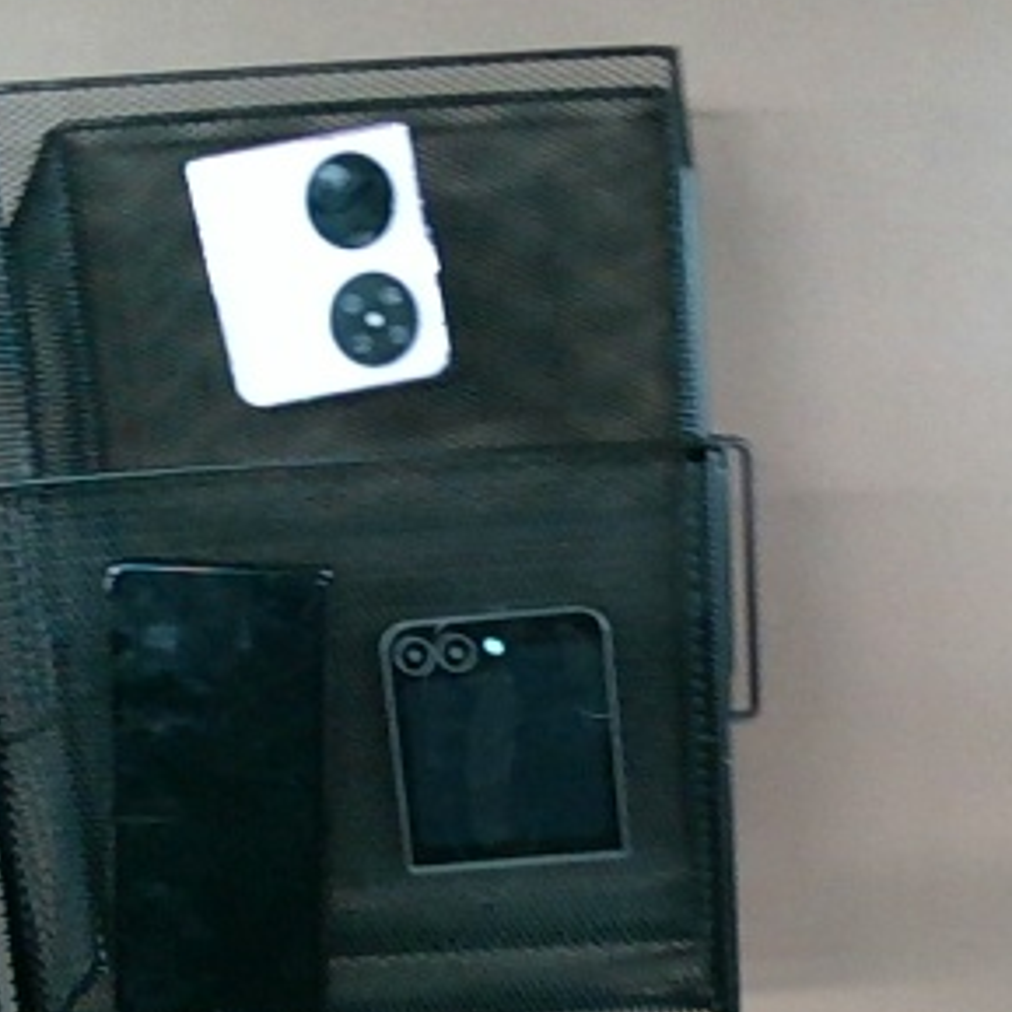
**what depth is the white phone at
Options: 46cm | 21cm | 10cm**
46cm

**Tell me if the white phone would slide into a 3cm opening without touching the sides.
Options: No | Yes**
No

